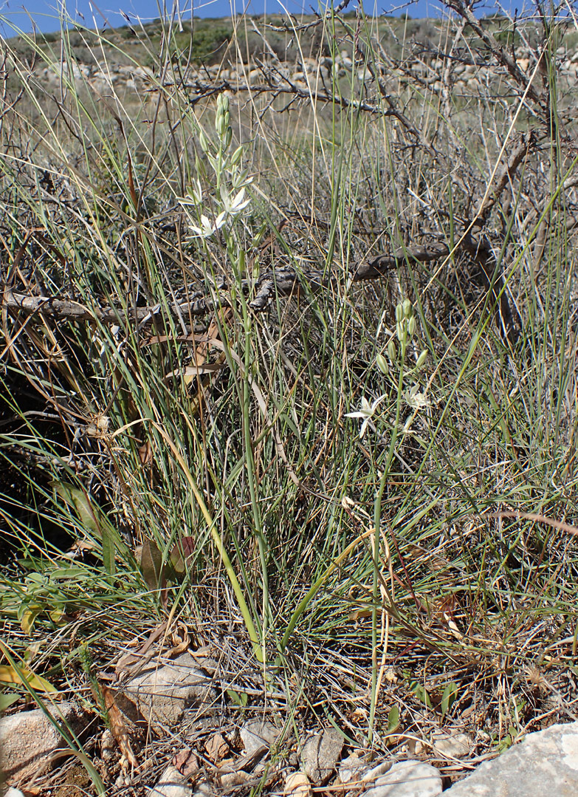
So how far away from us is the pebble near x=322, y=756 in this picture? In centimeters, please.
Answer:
67.2cm.
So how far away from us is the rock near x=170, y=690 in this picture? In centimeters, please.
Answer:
70.5cm.
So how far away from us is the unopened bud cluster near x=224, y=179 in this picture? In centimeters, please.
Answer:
60.0cm.
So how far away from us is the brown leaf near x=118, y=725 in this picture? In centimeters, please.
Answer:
68.5cm.
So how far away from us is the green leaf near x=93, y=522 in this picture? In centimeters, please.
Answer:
82.0cm.
